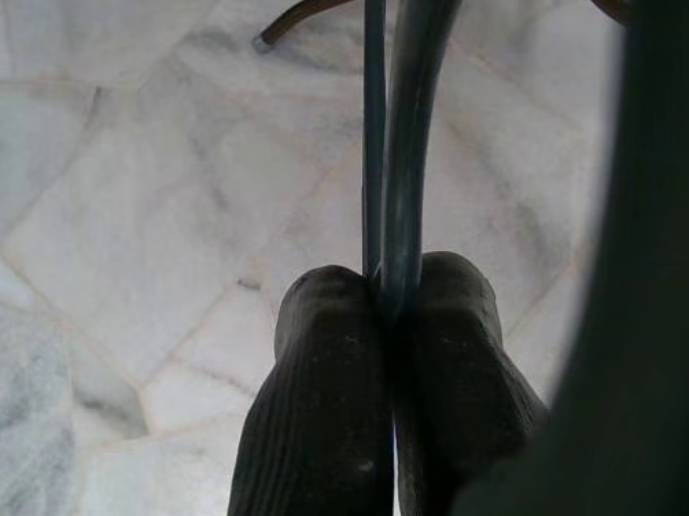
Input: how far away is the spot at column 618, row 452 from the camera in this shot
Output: 63 mm
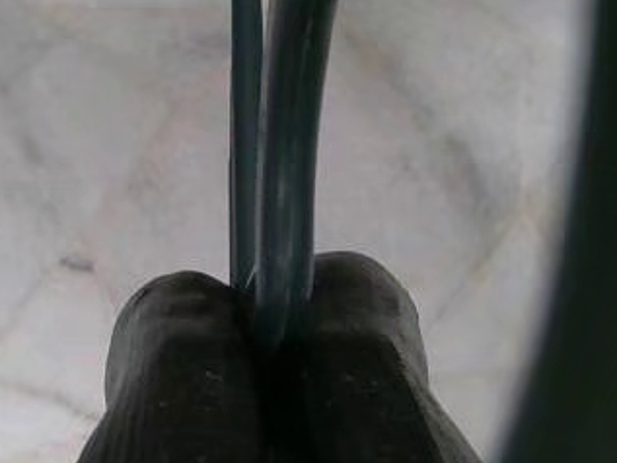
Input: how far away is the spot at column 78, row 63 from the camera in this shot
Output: 784 mm
